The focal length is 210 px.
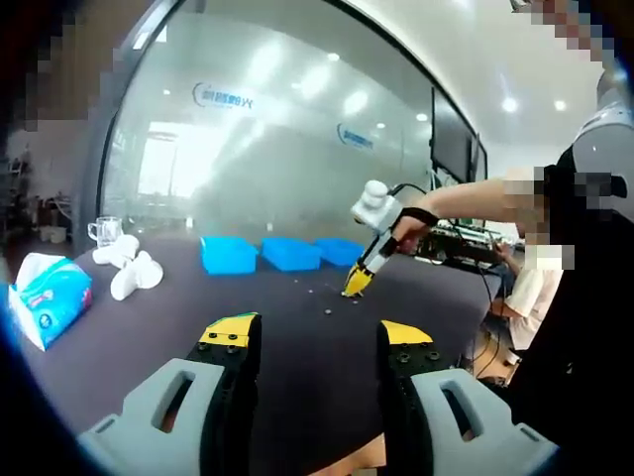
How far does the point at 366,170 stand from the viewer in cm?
101.4

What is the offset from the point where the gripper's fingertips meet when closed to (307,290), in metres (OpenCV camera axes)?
(-0.029, 0.064, 0.287)

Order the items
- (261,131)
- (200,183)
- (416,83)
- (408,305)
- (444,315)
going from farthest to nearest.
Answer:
(416,83), (261,131), (200,183), (408,305), (444,315)

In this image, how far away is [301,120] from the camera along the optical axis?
0.774m

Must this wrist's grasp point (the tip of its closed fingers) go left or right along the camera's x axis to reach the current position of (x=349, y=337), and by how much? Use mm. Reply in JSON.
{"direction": "right", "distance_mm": 37}

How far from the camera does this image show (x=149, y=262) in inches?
10.43

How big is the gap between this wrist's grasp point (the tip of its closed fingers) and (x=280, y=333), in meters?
0.153

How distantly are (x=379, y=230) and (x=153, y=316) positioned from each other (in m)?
0.385

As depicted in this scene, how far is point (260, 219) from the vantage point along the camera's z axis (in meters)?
0.752

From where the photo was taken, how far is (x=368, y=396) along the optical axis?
0.480 ft

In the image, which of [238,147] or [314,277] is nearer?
[314,277]

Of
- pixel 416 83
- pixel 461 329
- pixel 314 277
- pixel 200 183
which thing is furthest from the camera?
pixel 416 83

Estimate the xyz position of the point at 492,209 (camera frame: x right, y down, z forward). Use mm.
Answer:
(309, -42, 290)

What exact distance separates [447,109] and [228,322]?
1.201 m

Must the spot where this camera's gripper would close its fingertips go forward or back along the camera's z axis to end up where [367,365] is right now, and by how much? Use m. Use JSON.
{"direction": "forward", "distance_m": 0.070}

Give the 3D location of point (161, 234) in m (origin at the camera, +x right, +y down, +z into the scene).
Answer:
(-0.541, 0.006, 0.556)

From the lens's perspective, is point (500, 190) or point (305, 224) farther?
point (305, 224)

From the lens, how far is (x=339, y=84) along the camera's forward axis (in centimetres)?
84.1

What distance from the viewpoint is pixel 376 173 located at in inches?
41.85

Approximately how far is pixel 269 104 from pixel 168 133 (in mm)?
395

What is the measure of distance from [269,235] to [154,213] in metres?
0.445

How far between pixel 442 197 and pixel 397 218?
0.094 metres

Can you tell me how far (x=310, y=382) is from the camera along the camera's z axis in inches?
6.43

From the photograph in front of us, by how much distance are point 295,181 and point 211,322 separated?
25.87 inches

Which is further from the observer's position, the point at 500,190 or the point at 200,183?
the point at 200,183

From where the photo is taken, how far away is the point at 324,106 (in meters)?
0.819

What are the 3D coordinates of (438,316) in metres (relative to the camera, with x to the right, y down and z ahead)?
(0.203, 0.148, 0.310)
